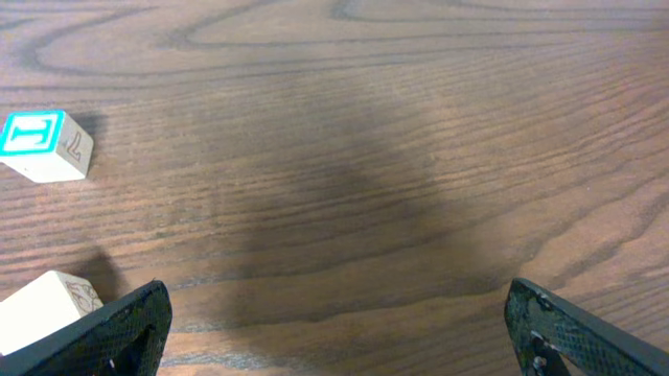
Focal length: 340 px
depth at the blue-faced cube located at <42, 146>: 18.2 cm
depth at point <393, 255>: 20.0 cm
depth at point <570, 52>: 28.9 cm
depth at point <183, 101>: 23.9 cm
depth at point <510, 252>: 20.6 cm
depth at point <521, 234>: 21.1 cm
